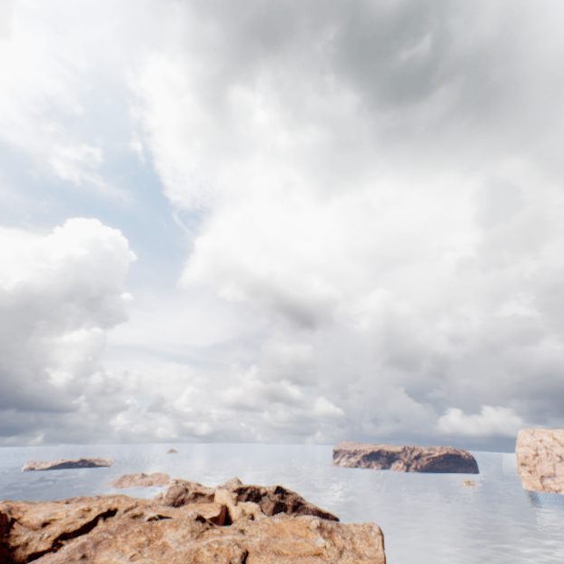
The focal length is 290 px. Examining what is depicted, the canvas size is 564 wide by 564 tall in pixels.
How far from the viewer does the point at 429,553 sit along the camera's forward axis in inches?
2715

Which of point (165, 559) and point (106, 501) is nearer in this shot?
point (165, 559)

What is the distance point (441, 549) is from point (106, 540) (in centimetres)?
7750

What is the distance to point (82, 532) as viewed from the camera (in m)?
52.1

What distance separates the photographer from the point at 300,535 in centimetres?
4629

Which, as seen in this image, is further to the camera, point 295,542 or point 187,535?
point 187,535

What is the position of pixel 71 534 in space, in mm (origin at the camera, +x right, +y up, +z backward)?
(-36858, -45094, -50579)

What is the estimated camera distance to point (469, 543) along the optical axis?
7560 cm

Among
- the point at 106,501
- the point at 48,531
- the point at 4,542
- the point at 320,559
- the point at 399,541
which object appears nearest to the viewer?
the point at 320,559

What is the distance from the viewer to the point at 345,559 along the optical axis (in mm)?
52422

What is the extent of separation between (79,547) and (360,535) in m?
50.9

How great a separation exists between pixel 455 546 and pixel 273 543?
6154 centimetres

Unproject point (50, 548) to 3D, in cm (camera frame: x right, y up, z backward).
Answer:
(-3705, -4342, -4625)

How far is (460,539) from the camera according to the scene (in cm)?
7853

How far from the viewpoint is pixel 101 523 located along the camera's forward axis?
55932 mm

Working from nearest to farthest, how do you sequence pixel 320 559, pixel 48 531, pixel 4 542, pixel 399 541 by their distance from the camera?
pixel 320 559 < pixel 4 542 < pixel 48 531 < pixel 399 541

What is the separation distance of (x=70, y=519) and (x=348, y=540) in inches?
2138

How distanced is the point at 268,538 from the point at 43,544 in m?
36.1

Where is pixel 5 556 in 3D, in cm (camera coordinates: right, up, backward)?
(-3871, -3920, -4053)

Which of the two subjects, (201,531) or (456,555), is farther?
(456,555)

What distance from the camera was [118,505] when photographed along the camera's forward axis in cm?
6323

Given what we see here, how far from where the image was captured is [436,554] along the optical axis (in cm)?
6859

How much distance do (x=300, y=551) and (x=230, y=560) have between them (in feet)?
37.9
